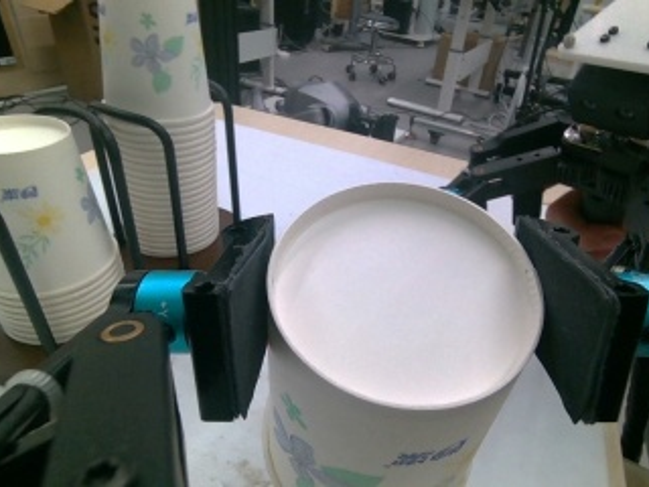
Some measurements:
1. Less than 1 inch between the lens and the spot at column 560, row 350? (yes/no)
no
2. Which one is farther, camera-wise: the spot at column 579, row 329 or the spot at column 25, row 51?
spot at column 25, row 51
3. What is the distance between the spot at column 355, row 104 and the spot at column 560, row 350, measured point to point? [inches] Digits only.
83.3
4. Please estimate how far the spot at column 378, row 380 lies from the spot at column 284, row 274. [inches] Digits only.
1.2
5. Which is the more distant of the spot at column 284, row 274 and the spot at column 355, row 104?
spot at column 355, row 104
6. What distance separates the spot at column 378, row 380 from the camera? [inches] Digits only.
3.1
